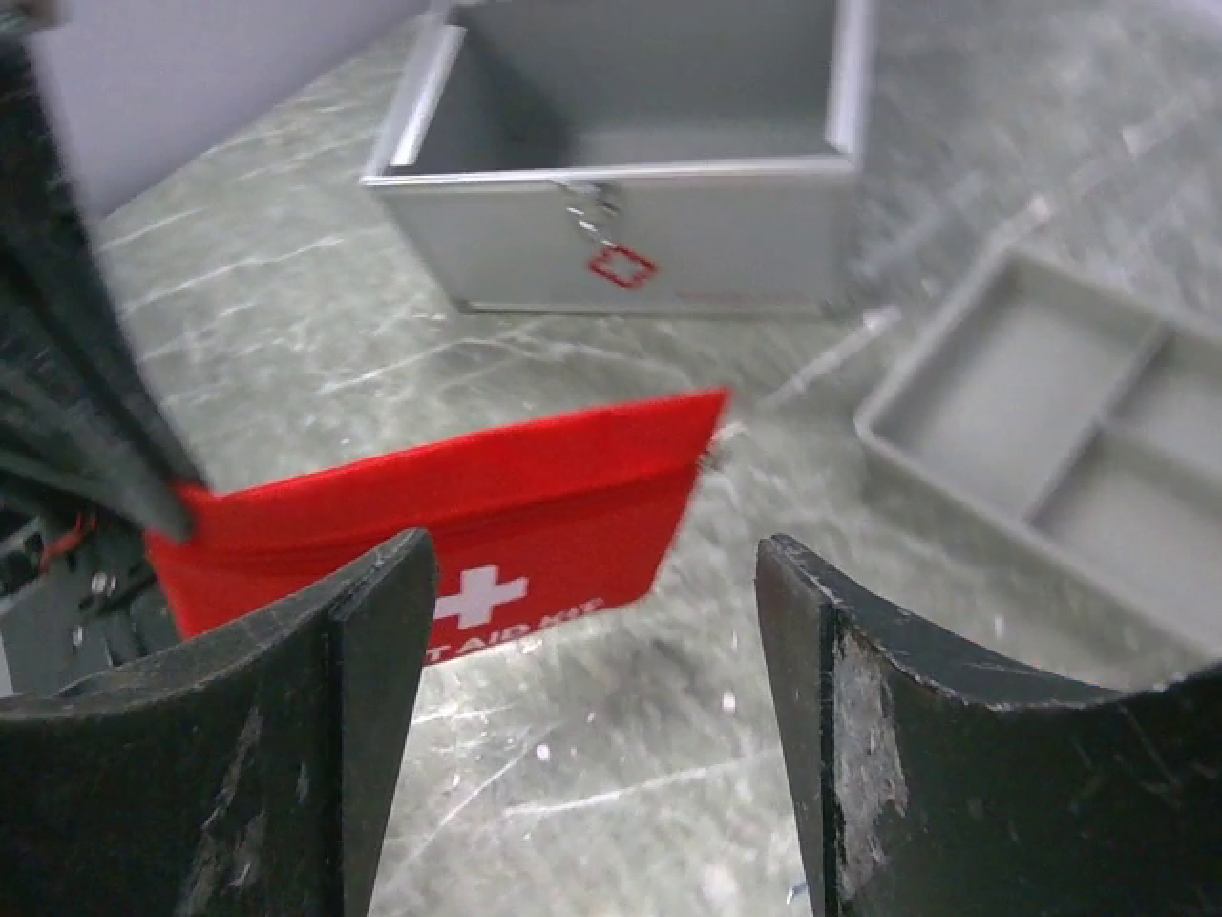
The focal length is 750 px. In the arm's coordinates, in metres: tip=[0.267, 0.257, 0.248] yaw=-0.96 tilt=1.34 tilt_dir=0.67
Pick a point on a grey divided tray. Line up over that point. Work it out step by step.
Grey divided tray: pixel (1054, 405)
Spot straight below the gripper: (728, 704)
Error right in the picture ≈ 0.175 m
Error up in the picture ≈ 0.141 m
Picture right, in the arm's axes = (cos(yaw), sin(yaw)) = (cos(-0.96), sin(-0.96)) = (0.574, -0.819)
Picture up, in the arm's axes = (-sin(yaw), cos(yaw)) = (0.819, 0.574)
Move = error right × picture right + error up × picture up = 0.175 × (0.574, -0.819) + 0.141 × (0.819, 0.574) = (0.216, -0.062) m
New position = tip + move = (0.267, 0.257) + (0.216, -0.062) = (0.483, 0.195) m
Length of the move = √(0.216² + (-0.062)²) = 0.225 m
Lined up before moving (within 0.02 m)? 0.225 ≥ 0.02, so no
